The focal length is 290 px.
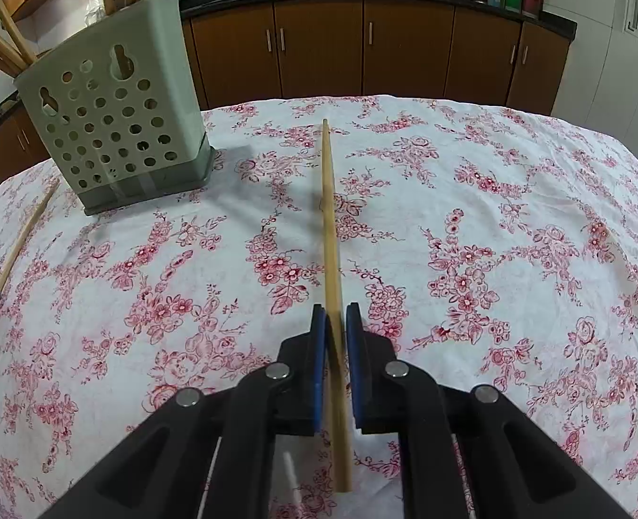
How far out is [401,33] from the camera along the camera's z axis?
0.955 m

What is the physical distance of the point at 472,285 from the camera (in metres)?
0.139

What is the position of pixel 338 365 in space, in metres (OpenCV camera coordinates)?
(0.008, 0.043, 0.112)

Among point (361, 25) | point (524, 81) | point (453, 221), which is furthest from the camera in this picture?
point (524, 81)

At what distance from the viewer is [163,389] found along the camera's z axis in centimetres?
11.4

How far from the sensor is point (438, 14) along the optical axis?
85.7cm

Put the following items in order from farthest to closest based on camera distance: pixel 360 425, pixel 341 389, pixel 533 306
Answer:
pixel 533 306 → pixel 341 389 → pixel 360 425

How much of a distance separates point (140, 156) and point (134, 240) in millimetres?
60

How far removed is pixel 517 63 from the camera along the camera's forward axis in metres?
0.967

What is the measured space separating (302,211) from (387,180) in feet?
0.216

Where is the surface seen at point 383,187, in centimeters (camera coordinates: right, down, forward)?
(4.4, -4.9, 19.1)

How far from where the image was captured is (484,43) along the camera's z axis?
0.925 m

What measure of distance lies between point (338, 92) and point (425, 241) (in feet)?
4.264

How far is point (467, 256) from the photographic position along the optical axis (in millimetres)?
150

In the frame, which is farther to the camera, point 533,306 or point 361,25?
point 361,25

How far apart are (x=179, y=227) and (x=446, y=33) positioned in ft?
4.612

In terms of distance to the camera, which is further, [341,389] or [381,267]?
[381,267]

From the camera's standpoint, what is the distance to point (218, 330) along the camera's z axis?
13.3 centimetres

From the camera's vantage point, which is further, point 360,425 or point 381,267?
point 381,267

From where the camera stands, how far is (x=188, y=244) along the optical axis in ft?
0.552

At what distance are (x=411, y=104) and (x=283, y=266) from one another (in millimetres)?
246

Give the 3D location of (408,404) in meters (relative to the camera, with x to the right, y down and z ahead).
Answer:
(0.021, 0.035, 0.062)

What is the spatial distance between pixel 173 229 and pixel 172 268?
0.113ft
